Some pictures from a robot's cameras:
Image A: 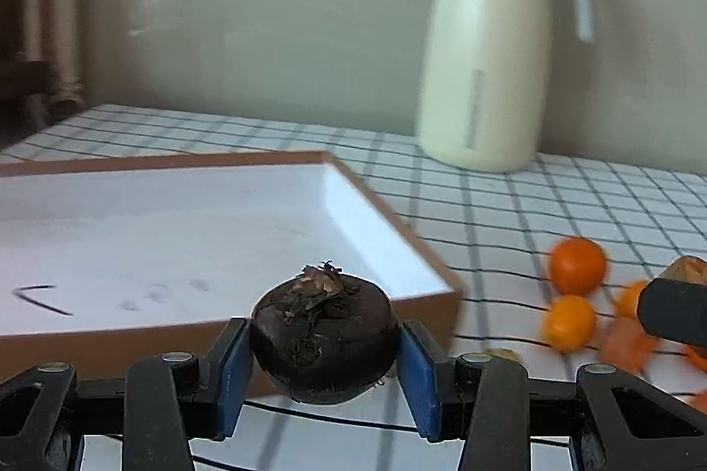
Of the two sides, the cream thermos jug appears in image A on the right.
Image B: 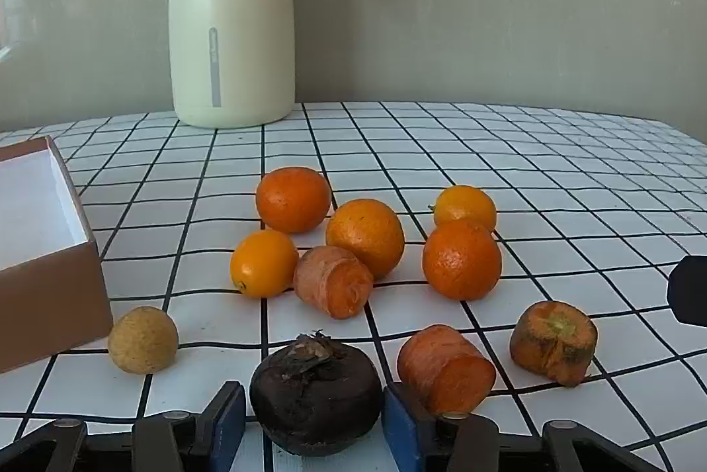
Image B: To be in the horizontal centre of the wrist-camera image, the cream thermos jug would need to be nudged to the right.
